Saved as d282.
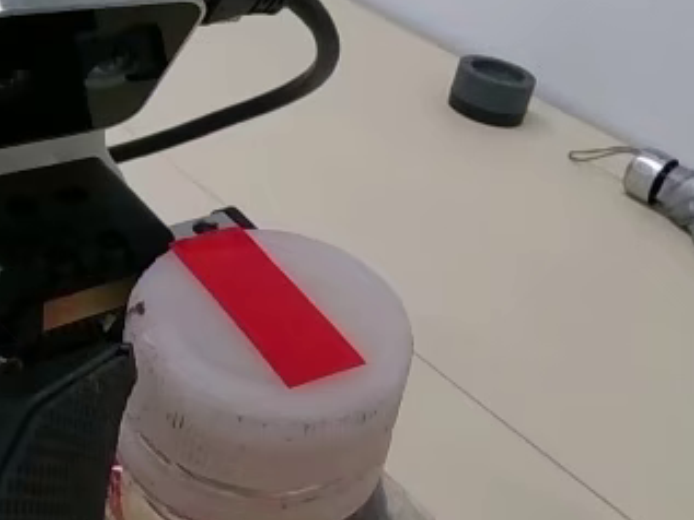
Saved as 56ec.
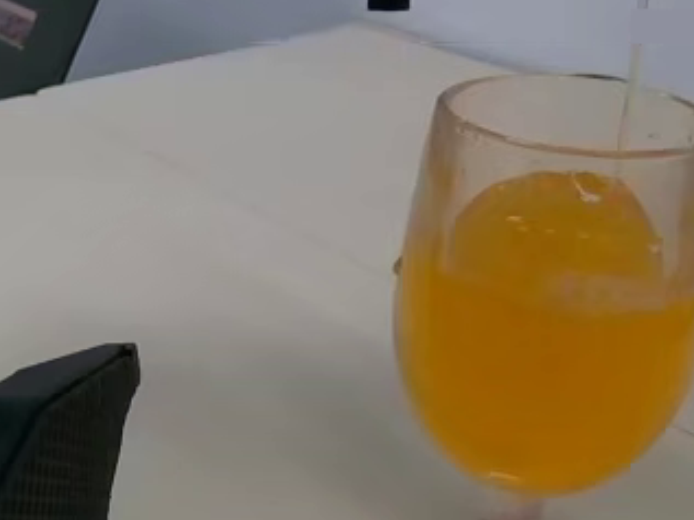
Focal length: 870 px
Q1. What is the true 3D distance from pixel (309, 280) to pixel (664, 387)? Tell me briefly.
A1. Approximately 0.286 metres.

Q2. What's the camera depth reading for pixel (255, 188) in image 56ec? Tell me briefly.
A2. Pixel (255, 188) in image 56ec sits about 0.559 metres away.

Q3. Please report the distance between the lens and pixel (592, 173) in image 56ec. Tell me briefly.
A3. Roughly 0.165 metres from the viewpoint.

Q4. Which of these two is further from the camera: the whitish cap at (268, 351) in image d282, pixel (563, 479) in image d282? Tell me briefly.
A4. Pixel (563, 479) in image d282 is deeper.

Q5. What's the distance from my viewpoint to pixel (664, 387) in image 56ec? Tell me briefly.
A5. Maybe 0.181 metres.

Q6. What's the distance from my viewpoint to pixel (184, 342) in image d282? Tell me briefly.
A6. Around 0.122 metres.

